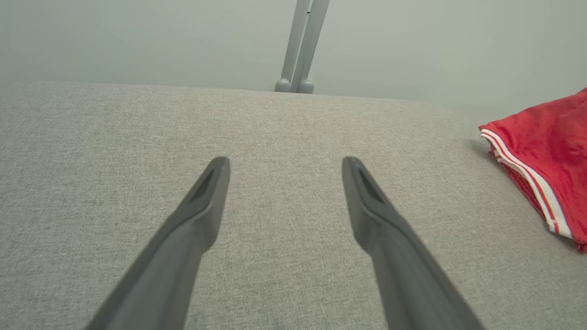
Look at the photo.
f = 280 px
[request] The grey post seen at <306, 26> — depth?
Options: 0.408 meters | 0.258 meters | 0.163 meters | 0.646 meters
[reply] 0.646 meters
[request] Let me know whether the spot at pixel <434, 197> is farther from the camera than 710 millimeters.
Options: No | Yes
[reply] No
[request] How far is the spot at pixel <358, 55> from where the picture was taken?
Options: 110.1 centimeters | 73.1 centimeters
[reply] 73.1 centimeters
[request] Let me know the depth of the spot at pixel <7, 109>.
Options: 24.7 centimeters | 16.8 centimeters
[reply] 24.7 centimeters
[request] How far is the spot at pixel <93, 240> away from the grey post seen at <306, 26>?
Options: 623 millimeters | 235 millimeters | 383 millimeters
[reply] 623 millimeters
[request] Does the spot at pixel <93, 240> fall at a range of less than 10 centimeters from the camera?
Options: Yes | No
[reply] No
